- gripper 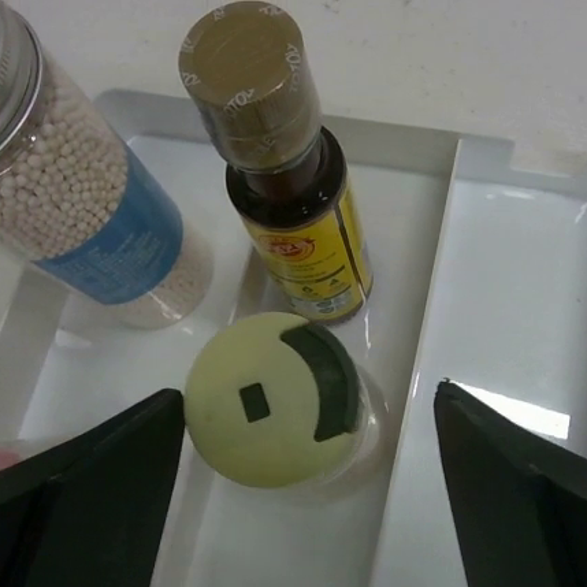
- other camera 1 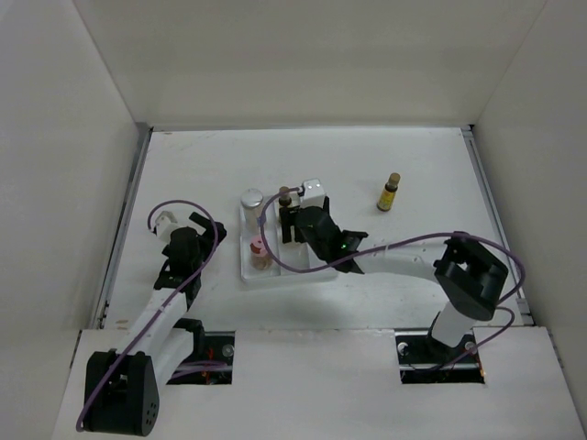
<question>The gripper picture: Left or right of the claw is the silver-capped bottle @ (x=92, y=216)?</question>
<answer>left</answer>
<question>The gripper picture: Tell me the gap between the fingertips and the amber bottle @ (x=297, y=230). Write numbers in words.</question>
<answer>two inches</answer>
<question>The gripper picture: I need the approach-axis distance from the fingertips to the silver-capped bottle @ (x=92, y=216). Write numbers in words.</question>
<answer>two inches</answer>
